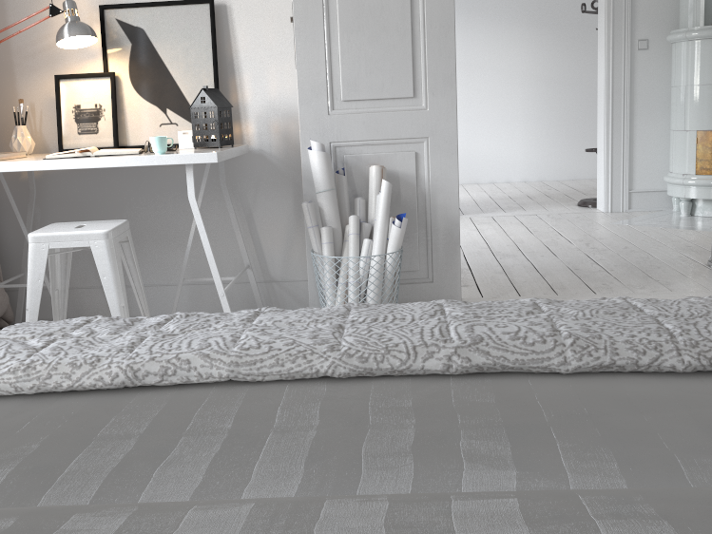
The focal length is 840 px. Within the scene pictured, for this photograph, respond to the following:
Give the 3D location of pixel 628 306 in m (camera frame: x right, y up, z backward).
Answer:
(0.40, -0.06, -1.25)

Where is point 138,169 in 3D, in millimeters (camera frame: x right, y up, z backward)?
(-968, 433, -3725)

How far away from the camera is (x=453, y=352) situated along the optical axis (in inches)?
43.2

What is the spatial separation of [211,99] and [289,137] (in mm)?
458

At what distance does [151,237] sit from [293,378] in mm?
2813

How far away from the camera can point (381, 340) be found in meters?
1.13

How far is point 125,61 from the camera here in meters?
3.58

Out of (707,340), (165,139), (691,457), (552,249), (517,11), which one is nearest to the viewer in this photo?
(691,457)

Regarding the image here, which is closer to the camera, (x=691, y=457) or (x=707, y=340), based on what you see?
(x=691, y=457)

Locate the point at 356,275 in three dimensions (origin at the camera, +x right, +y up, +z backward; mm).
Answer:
(3, -32, -3352)

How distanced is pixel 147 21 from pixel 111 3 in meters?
0.19

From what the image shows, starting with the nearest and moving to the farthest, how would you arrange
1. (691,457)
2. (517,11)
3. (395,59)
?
(691,457) < (395,59) < (517,11)

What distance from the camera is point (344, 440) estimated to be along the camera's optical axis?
92 centimetres

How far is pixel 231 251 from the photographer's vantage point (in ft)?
12.4

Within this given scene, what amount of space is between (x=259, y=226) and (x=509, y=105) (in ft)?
20.1

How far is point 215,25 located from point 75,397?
2.70m

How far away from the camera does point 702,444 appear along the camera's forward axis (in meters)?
0.88

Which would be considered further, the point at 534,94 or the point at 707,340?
the point at 534,94

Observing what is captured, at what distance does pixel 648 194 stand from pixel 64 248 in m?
4.83

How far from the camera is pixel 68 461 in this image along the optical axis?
0.91 metres

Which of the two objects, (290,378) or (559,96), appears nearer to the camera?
(290,378)

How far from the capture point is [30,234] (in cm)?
294

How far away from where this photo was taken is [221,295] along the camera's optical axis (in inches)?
124
